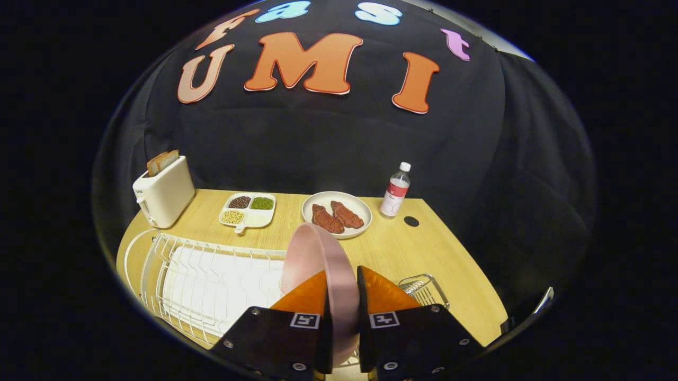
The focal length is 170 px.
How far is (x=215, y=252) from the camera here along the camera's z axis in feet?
0.916

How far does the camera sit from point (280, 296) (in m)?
0.243

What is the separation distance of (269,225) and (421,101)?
0.667 meters

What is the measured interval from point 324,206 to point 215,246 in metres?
0.333

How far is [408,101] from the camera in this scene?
1.574 ft

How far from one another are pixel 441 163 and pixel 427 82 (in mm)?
387

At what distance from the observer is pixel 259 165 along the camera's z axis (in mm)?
567

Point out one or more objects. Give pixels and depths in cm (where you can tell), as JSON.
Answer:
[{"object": "round pink plate", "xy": [318, 254]}, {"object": "wooden table", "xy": [434, 248], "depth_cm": 41.6}]

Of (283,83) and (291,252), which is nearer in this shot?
(291,252)

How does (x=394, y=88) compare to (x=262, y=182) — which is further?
(x=262, y=182)

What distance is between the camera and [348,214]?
48.4 centimetres

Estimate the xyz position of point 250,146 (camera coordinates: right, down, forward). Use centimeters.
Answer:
(-32.3, -20.3, 52.1)

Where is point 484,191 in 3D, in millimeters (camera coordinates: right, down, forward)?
(709, -36, 651)

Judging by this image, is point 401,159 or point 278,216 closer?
point 278,216

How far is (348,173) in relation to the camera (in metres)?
0.624

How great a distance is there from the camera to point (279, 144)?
21.02 inches

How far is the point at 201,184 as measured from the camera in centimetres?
57.3

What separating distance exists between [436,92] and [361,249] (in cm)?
66.2
